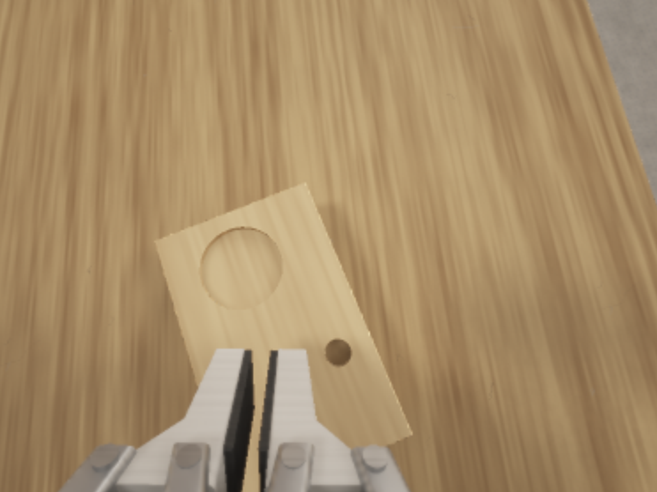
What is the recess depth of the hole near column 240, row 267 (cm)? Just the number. 0.3
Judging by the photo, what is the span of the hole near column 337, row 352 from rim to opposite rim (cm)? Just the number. 1.0
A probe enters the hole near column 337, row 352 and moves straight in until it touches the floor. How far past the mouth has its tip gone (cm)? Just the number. 0.8
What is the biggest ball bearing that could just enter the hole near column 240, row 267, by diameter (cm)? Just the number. 3.2
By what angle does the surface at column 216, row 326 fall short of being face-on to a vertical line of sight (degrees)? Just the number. 0
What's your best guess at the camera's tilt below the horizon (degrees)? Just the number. 77
